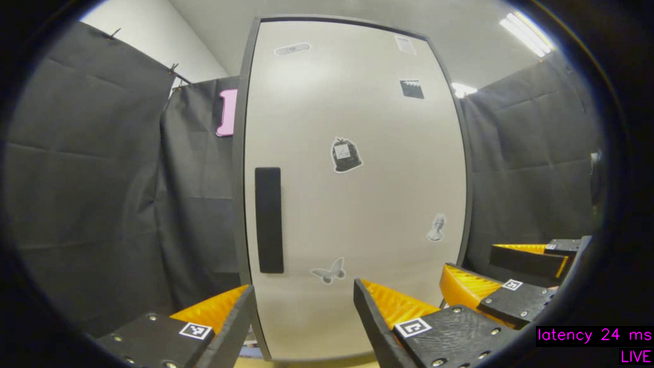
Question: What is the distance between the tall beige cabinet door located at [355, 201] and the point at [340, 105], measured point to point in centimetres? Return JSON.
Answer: {"value_cm": 16.7}

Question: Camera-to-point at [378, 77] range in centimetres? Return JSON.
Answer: {"value_cm": 30.3}

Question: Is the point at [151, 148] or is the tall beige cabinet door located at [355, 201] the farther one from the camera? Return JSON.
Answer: {"value": "point at [151, 148]"}

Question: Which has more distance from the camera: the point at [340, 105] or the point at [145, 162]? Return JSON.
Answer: {"value": "point at [145, 162]"}

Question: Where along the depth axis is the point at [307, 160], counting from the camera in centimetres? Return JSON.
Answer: {"value_cm": 28.0}

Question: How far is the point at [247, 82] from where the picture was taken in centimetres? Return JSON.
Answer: {"value_cm": 27.2}

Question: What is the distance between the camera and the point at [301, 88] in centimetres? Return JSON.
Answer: {"value_cm": 28.3}

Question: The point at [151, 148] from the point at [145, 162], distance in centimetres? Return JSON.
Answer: {"value_cm": 10.8}

